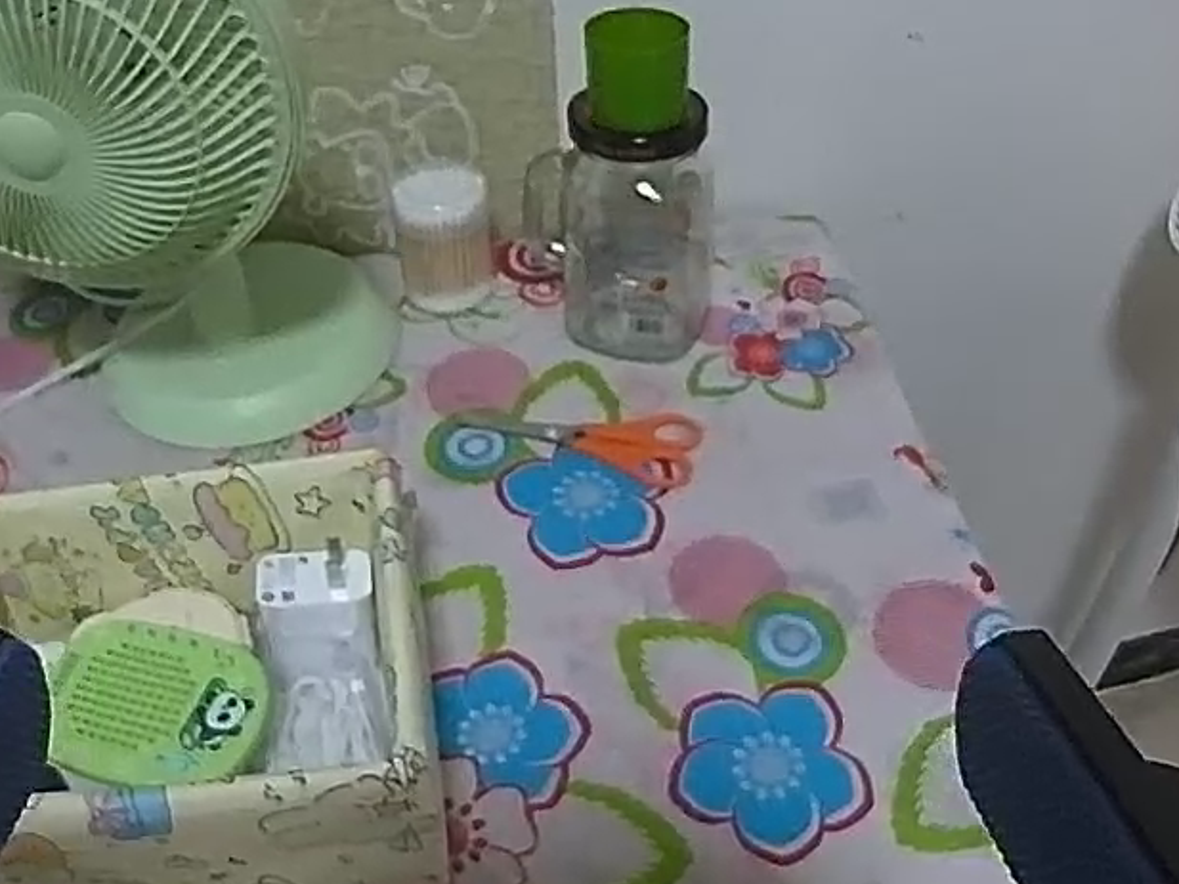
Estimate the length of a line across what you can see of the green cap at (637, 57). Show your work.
Actual size: about 6.5 cm
Edge pixels: (637, 6), (637, 134)
Size in the image = 134 - 6 = 128 px
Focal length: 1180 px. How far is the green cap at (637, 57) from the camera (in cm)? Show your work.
Depth = focal length * actual size / size in the image = 1180 * 6.5 / 128 = 59.9 cm
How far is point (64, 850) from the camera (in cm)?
34.3
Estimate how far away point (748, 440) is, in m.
0.592
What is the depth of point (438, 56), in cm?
69.1
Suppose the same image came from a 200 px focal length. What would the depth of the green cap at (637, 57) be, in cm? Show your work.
Depth = focal length * actual size / size in the image = 200 * 6.5 / 128 = 10.2 cm
